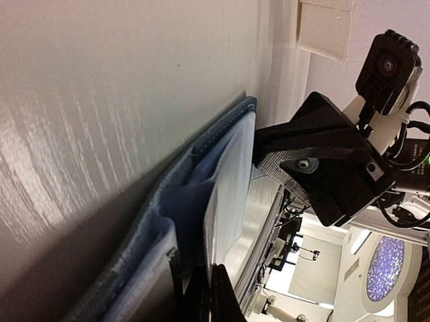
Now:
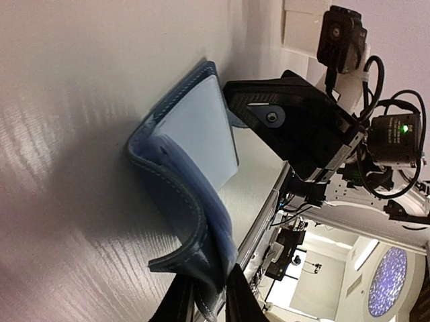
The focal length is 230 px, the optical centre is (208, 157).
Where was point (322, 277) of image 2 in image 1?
[319, 262]
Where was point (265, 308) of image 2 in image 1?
[267, 302]
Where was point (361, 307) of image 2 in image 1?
[360, 291]
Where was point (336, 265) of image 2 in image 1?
[333, 250]
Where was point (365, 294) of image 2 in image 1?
[363, 278]
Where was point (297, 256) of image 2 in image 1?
[295, 243]
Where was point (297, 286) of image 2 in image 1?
[295, 271]
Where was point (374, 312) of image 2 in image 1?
[373, 297]
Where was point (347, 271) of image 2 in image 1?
[343, 255]
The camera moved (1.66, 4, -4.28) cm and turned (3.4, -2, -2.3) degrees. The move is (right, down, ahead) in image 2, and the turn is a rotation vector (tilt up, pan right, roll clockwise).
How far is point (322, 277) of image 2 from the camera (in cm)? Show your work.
In image 1: (319, 262)
Lens distortion: too large to triangulate
Depth ≈ 430.8 cm
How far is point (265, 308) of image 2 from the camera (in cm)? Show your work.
In image 1: (267, 302)
Lens distortion: too large to triangulate
Depth ≈ 99.0 cm
